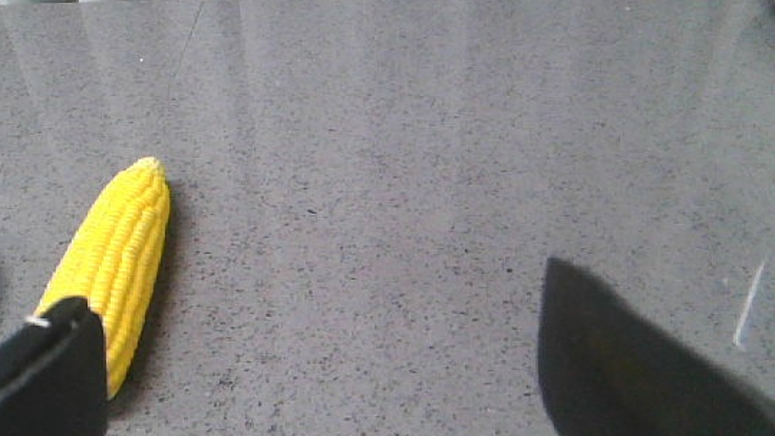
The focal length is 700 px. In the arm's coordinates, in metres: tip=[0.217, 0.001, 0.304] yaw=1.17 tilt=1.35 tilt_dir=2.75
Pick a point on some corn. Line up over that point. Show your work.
Corn: pixel (118, 258)
Going straight down, the gripper lands: below the picture
Gap right in the picture ≈ -0.115 m
Gap up in the picture ≈ 0.192 m
Picture right, in the arm's axes = (cos(yaw), sin(yaw)) = (cos(1.17), sin(1.17)) = (0.390, 0.921)
Picture up, in the arm's axes = (-sin(yaw), cos(yaw)) = (-0.921, 0.390)
Move = gap right × picture right + gap up × picture up = -0.115 × (0.390, 0.921) + 0.192 × (-0.921, 0.390) = (-0.222, -0.031) m
Goal = tip + move = (0.217, 0.001) + (-0.222, -0.031) = (-0.005, -0.030) m
Length of the move = √((-0.222)² + (-0.031)²) = 0.224 m
Lined up before moving (within 0.02 m)? 0.224 ≥ 0.02, so no
